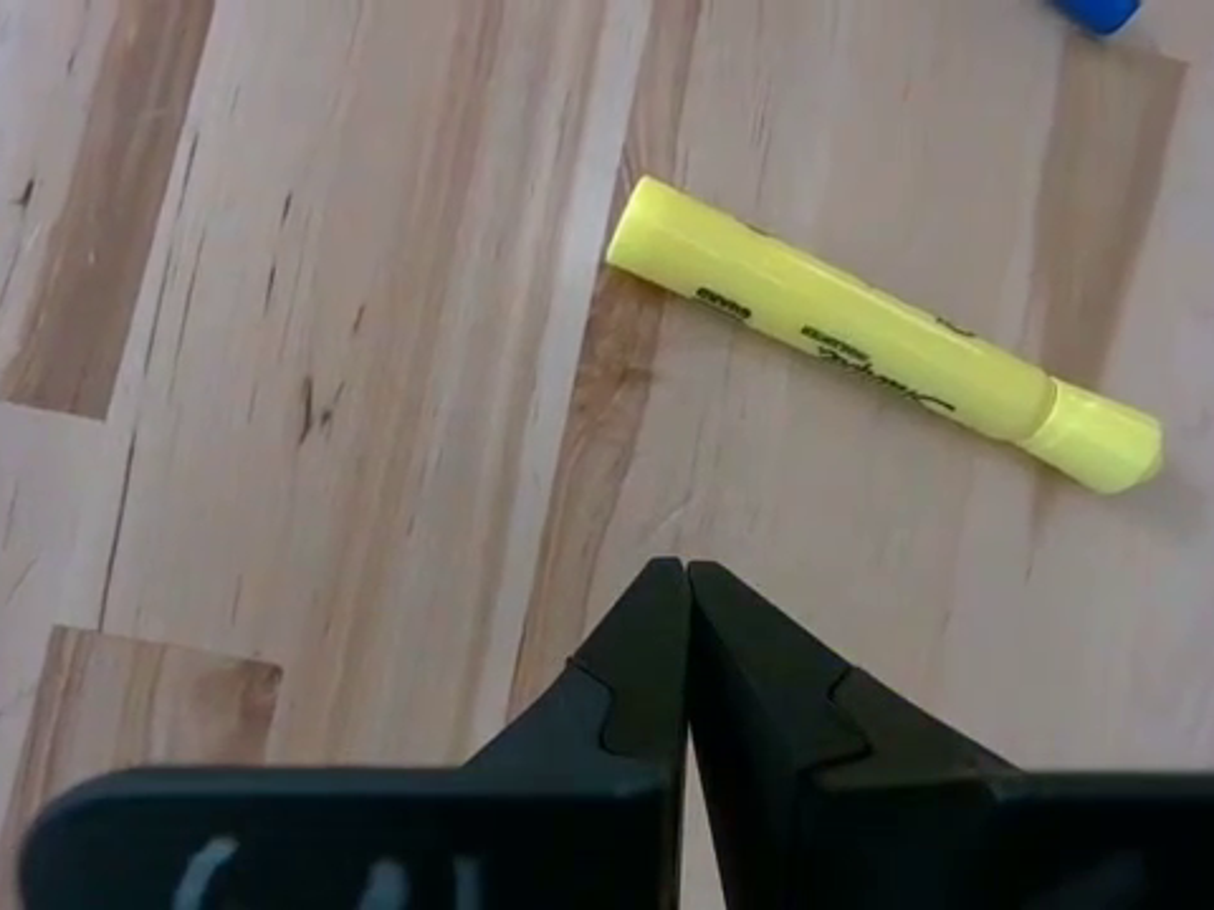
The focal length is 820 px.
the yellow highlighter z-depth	16 cm
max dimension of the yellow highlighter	12 cm
